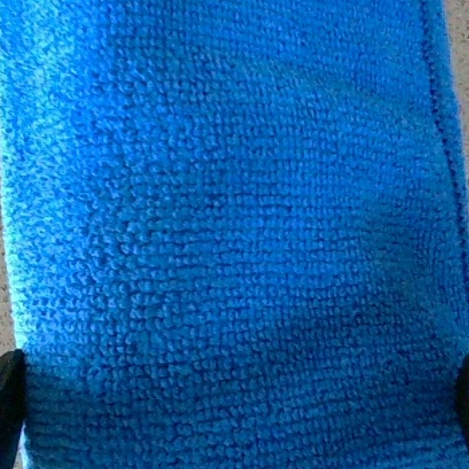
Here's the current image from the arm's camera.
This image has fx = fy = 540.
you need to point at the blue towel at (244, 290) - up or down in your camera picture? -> up
